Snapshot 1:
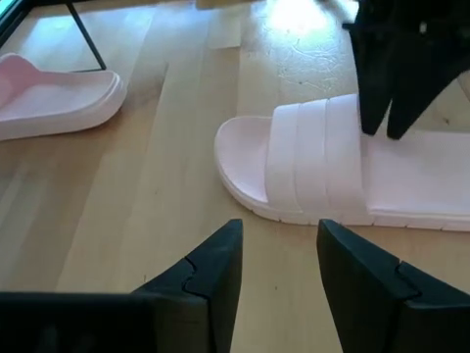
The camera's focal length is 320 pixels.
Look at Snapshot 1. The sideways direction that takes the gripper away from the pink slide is right.
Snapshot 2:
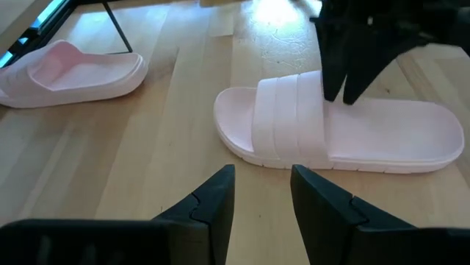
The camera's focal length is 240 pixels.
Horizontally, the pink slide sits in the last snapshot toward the left.
